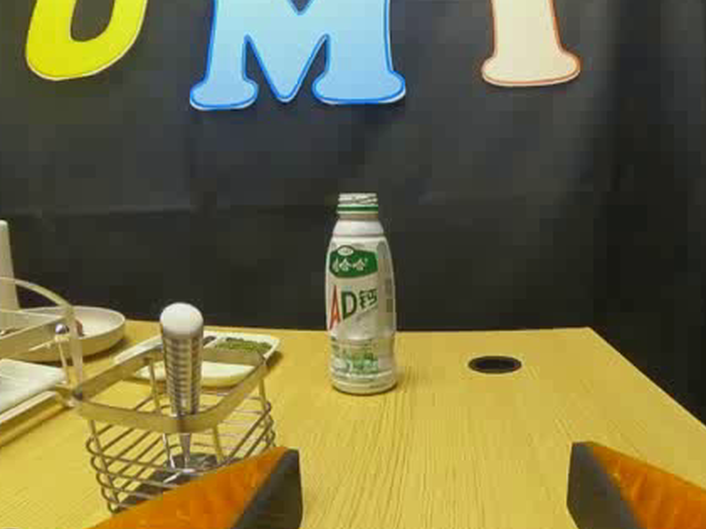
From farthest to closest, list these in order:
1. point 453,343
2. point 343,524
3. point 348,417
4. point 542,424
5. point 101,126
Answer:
point 101,126, point 453,343, point 348,417, point 542,424, point 343,524

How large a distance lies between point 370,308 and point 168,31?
2.340 feet

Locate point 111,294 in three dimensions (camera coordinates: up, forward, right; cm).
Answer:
(-6.1, 87.2, -41.1)

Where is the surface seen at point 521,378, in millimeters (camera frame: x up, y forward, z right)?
(-117, 460, 146)

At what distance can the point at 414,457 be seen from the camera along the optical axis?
30.7 cm

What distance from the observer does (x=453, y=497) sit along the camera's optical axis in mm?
251

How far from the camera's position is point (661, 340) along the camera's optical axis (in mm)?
777

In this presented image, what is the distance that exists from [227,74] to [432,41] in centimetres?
33.9

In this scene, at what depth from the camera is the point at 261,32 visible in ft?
2.73

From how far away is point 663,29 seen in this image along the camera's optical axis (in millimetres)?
749

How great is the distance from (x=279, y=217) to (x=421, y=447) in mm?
585

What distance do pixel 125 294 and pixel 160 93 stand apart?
386 mm

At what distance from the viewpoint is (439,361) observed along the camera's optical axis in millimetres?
548

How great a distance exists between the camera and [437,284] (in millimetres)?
831

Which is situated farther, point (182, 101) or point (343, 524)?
point (182, 101)

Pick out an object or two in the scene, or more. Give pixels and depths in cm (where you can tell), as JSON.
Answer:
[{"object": "spoon", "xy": [182, 361]}, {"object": "green cap", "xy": [358, 202], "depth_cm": 48.1}, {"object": "small wire basket", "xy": [184, 437]}]

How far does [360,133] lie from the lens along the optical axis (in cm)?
83.0

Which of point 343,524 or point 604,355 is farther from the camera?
point 604,355
